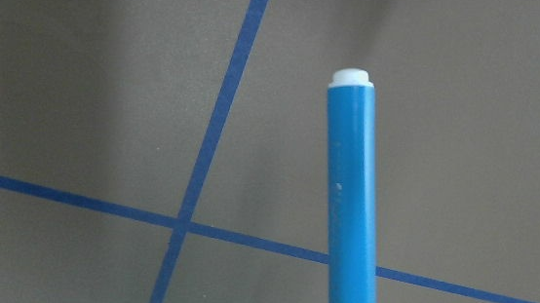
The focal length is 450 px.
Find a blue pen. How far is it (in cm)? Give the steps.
Location: (349, 93)
Edges: (328, 210), (374, 210)
Span in pixels = 374 − 328 = 46 px
Physical span ≈ 1.3 cm
Depth = focal length × physical span ÷ span in pixels = 450 × 1.3 ÷ 46 = 12.7 cm
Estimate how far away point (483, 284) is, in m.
0.402
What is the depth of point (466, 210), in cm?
36.3
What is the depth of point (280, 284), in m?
0.376
